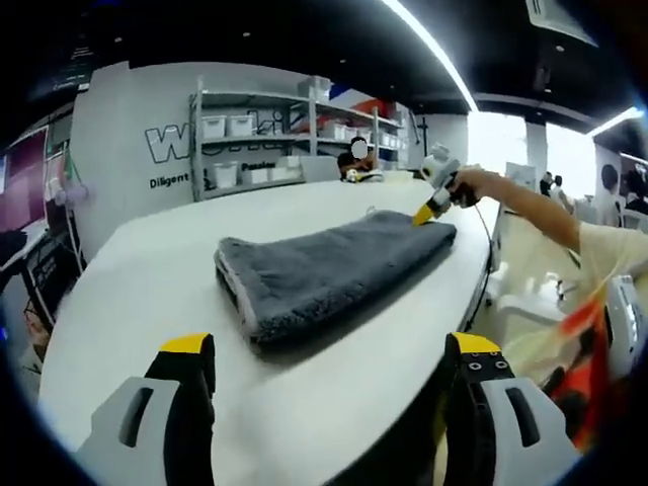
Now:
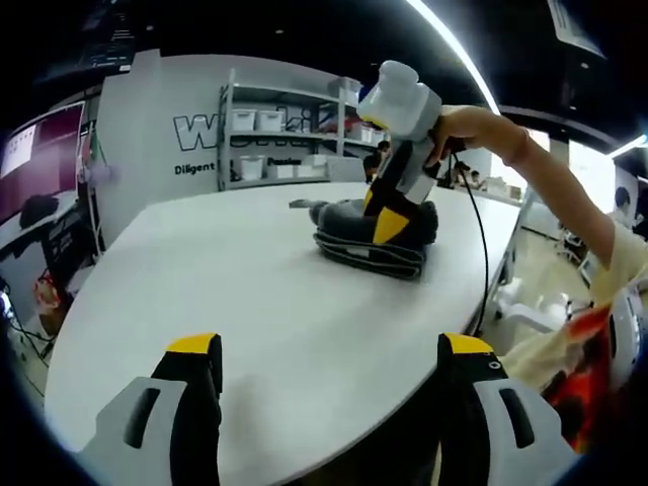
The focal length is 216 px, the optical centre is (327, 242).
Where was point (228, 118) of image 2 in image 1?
[198, 127]
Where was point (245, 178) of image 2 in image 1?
[220, 186]
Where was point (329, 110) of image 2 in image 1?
[300, 110]
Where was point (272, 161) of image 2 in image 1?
[246, 166]
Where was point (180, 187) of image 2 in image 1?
[156, 201]
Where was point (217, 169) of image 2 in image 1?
[191, 179]
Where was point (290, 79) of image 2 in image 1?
[259, 82]
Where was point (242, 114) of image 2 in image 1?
[212, 121]
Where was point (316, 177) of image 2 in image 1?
[291, 179]
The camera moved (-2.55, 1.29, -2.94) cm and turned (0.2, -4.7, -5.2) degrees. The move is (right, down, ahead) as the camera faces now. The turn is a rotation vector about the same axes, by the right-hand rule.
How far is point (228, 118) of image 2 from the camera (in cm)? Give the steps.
Match in image 1: (198, 127)
Lens distortion: too large to triangulate
Depth ≈ 169.2 cm
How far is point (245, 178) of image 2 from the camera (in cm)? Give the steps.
Match in image 1: (220, 186)
Lens distortion: too large to triangulate
Depth ≈ 224.4 cm
